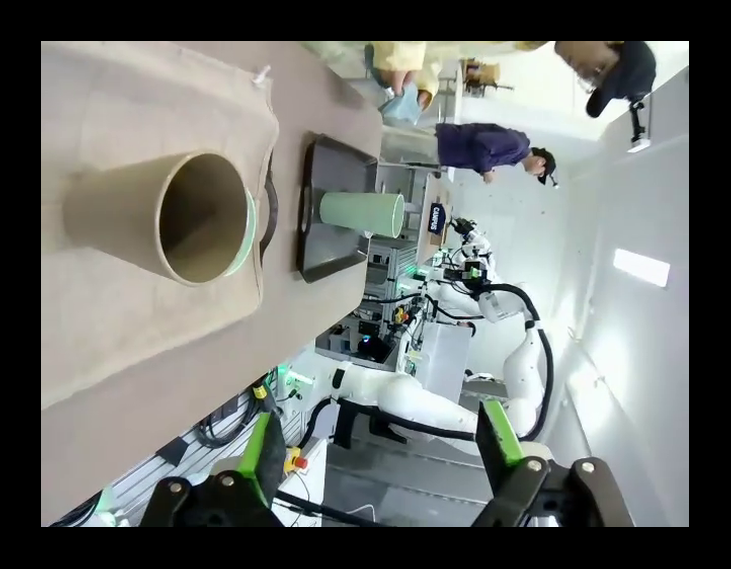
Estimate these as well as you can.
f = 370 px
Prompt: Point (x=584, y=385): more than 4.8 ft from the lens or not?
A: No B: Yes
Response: B

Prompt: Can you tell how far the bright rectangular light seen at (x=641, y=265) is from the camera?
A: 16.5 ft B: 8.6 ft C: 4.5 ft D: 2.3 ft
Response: B

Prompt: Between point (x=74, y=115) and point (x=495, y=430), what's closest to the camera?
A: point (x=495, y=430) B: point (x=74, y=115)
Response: A

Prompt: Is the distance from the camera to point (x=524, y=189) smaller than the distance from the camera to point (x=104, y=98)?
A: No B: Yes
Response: A

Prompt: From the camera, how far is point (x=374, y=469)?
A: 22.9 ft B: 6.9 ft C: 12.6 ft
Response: C

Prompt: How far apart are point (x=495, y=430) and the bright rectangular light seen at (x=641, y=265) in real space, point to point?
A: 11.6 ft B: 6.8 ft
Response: A

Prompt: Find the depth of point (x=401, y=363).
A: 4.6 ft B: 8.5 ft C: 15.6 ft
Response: B

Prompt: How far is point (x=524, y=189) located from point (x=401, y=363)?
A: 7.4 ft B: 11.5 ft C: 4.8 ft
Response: B

